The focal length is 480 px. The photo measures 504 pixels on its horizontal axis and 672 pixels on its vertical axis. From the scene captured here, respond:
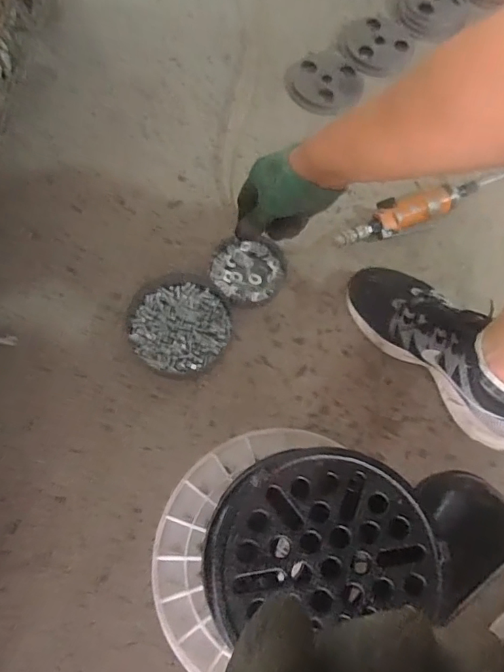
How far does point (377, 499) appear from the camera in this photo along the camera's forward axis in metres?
0.293

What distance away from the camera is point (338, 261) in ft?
2.240

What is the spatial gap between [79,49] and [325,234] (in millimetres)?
507

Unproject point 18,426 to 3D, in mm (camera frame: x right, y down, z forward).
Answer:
(-288, 112, 587)

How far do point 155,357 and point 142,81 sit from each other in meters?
0.469

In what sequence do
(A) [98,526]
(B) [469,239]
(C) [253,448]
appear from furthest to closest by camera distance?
(B) [469,239] → (A) [98,526] → (C) [253,448]

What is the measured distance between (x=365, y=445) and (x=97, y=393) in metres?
0.349

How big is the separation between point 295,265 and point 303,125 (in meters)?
0.241

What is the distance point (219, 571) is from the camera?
27.5 cm

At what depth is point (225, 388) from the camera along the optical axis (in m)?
0.620

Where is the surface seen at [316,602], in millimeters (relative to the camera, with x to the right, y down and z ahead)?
(37, 152, 272)

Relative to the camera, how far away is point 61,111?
74.8 centimetres

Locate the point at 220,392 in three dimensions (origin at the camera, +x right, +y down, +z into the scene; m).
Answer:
(-0.041, 0.073, 0.618)

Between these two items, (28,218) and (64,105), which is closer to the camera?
(28,218)

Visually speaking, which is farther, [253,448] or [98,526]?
[98,526]

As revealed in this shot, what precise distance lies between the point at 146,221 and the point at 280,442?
1.426 ft

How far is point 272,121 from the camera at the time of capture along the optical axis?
2.472 ft

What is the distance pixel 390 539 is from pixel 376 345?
374 mm

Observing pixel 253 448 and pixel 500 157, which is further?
pixel 253 448

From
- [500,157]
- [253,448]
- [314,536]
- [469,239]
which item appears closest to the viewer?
[314,536]

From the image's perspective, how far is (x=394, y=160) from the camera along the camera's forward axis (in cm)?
39.5

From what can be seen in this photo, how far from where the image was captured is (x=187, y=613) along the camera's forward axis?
34.8 cm

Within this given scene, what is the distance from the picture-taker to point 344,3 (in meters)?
0.855
